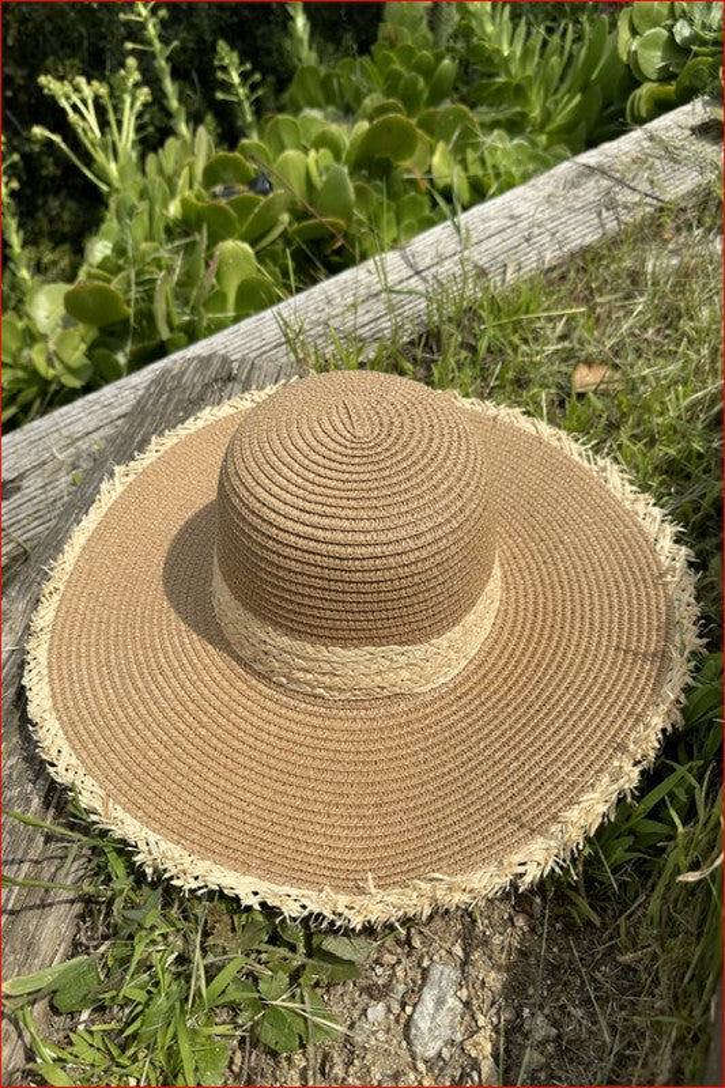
Operator: Quick check: width of the hat crown?
Robot: 7.0 inches.
Operator: Is the straw sun hat @ <358, 649>'s width bigger than 13 inches? Answer yes or no.
Robot: Yes.
Operator: What's the z-distance of the straw sun hat @ <358, 649> from the camera?
Robot: 33.3 inches.
Operator: How much distance lies between the hat crown @ <355, 510> and the straw sun hat @ <358, 649>, point to point?
Robot: 3.6 inches.
